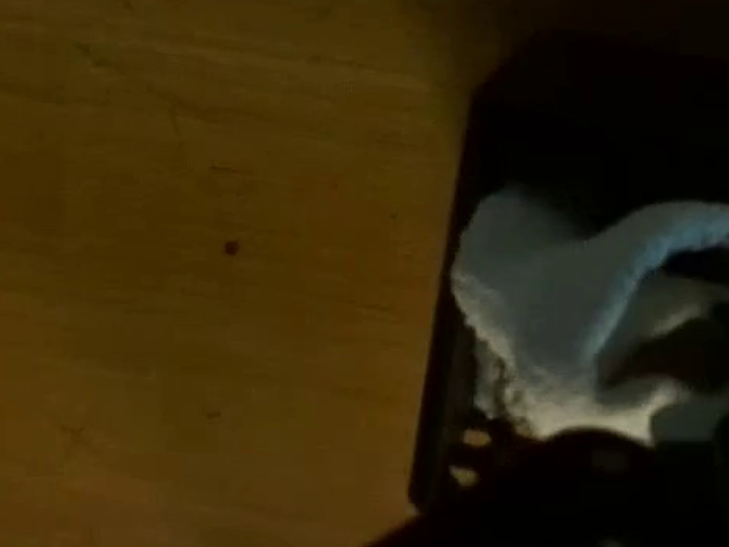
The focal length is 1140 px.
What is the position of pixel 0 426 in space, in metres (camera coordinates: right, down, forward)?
(-0.114, 0.048, 0.394)

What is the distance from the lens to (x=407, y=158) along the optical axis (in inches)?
13.13

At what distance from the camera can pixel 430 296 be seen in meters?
0.34

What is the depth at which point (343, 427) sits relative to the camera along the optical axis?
366 millimetres

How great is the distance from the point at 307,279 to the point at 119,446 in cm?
8.7

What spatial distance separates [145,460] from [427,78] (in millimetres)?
156

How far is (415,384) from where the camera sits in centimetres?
35.5

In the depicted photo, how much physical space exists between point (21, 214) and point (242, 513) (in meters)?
0.12

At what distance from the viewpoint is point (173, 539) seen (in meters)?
0.39

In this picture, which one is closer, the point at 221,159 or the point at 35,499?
the point at 221,159

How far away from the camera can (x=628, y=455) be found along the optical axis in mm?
119

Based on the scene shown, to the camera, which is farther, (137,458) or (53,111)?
(137,458)

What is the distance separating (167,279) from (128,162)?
0.123 ft

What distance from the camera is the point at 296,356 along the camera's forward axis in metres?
0.36

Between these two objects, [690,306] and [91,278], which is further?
[91,278]

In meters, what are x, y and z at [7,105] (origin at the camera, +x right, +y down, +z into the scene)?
(-0.104, -0.050, 0.359)

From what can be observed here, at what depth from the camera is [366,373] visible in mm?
358
